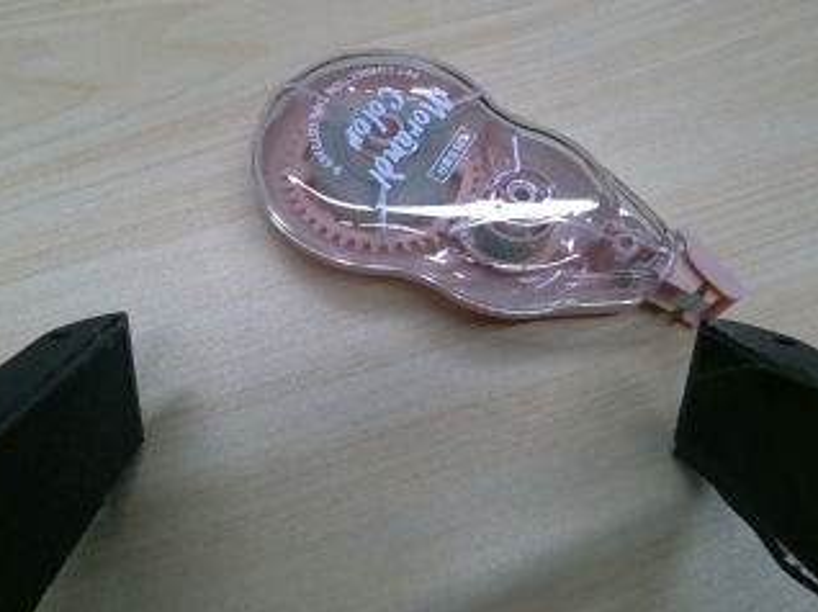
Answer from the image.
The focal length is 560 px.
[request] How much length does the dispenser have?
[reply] Approximately 3.7 inches
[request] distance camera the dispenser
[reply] Approximately 4.1 inches
